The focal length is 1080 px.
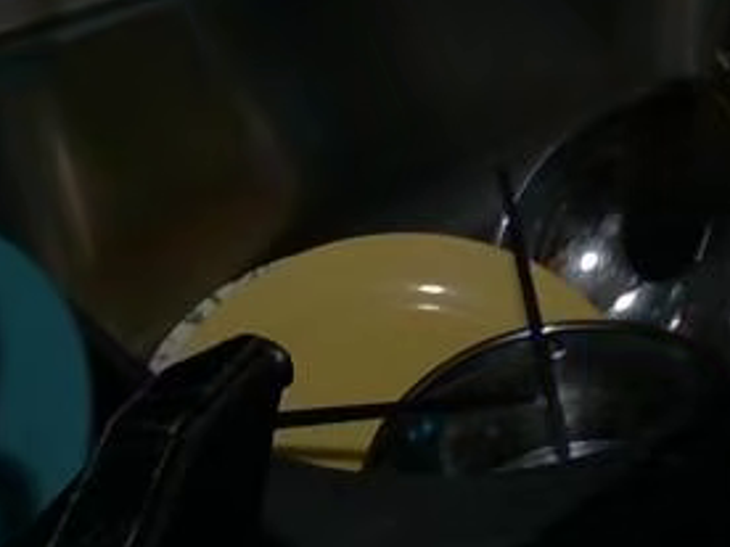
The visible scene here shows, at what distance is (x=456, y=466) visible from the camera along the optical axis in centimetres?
39.5

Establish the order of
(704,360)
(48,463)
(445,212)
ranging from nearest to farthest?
1. (48,463)
2. (704,360)
3. (445,212)

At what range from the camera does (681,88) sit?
517mm

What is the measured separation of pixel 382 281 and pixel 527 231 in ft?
0.25

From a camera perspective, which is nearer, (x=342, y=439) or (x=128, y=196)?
(x=342, y=439)

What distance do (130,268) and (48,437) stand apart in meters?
0.36

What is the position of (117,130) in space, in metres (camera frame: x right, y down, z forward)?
(-0.109, -0.065, 0.506)

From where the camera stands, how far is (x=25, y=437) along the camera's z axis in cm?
17.3

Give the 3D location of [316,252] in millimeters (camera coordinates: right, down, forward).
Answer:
(-24, -11, 558)

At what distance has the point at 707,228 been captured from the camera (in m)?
0.51

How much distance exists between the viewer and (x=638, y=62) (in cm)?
67.0

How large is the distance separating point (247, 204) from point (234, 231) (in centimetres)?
1.5

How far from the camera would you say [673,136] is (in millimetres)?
518

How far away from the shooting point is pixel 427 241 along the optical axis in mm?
545

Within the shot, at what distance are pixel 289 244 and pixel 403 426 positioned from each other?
19.6cm

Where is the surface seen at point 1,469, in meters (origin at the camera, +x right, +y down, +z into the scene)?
(-0.052, 0.028, 0.168)

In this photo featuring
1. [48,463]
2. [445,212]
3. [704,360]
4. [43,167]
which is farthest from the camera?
[445,212]

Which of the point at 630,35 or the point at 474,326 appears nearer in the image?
the point at 474,326

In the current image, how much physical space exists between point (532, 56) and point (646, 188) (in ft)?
0.47

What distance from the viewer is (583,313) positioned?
50.5 cm

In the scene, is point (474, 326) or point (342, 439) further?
point (474, 326)

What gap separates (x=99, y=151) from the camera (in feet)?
1.65

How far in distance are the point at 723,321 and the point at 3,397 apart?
1.245ft
